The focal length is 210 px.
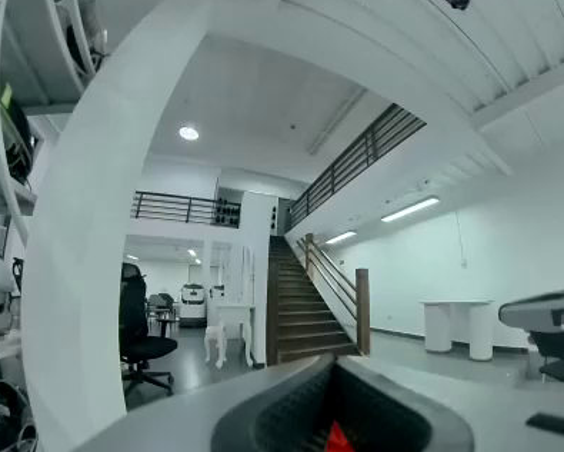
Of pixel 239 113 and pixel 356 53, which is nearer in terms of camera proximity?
pixel 356 53

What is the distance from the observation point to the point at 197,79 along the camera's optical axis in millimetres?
4727

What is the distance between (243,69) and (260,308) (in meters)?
4.927

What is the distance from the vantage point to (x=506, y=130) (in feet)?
5.367

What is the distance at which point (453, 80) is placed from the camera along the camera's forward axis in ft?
4.503

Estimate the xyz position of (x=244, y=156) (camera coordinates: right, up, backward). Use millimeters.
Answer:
(-1135, 2064, -6551)

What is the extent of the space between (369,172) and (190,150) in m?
5.502

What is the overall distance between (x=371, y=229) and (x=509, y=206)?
2991mm

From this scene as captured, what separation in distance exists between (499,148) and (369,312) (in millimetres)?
2954

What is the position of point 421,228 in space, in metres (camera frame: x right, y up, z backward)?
(2.525, 0.016, -3.413)

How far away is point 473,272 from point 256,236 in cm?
318.4

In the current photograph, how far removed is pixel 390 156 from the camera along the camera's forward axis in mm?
2784

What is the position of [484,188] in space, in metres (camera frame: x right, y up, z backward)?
(2.938, 0.678, -2.341)

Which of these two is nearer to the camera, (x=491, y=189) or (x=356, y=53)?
(x=356, y=53)

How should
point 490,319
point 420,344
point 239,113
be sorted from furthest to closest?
point 239,113 > point 420,344 > point 490,319

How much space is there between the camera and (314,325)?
3133 millimetres

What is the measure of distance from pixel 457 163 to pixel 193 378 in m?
4.289

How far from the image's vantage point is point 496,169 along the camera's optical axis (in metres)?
2.188

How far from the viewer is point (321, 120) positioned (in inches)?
221.16

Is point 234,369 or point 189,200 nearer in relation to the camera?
point 234,369

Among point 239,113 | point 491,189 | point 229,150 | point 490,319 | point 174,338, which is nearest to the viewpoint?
point 490,319

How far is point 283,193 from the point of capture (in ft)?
24.202

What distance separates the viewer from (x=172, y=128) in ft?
19.441
